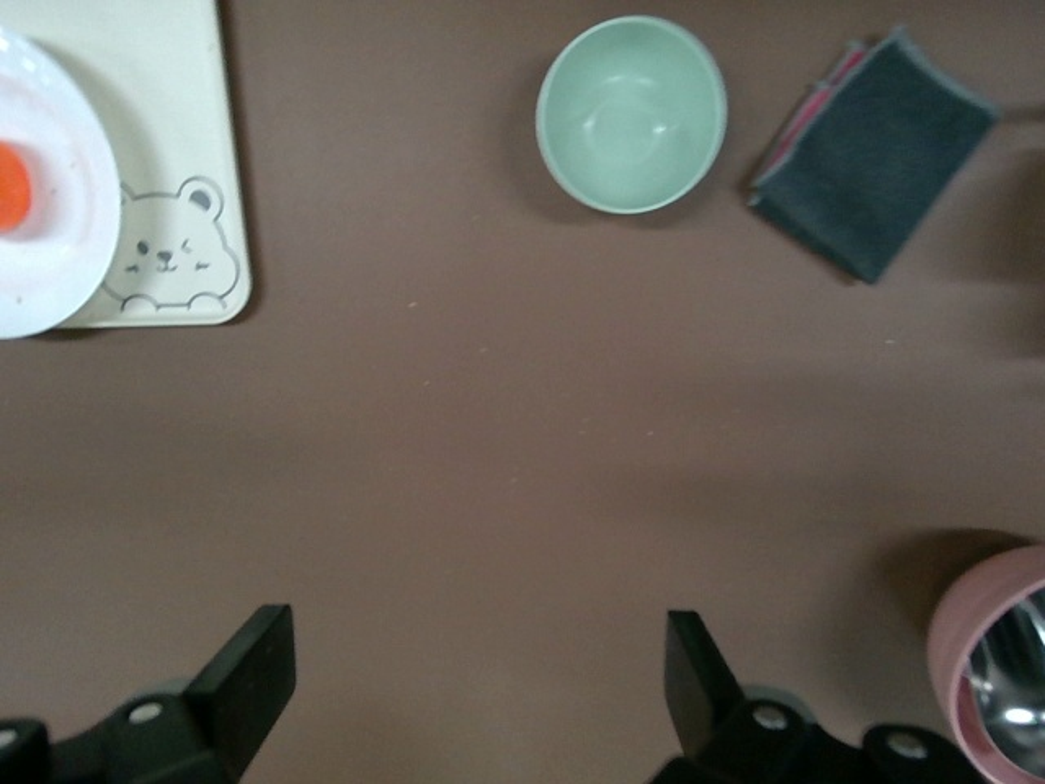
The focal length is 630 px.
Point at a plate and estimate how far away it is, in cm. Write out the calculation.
Location: (59, 229)
Endpoints: (60, 67), (60, 322)
Apparent span = 322 − 67 = 255 px
Real span ≈ 19.1 cm
Depth = focal length × real span / apparent span = 630 × 19.1 / 255 = 47.2 cm
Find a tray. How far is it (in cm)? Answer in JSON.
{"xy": [180, 133], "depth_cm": 47.4}
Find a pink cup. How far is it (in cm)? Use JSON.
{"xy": [995, 654], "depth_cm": 48.3}
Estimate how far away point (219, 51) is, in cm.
45.8
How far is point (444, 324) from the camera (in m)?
0.498
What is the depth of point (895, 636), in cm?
53.8
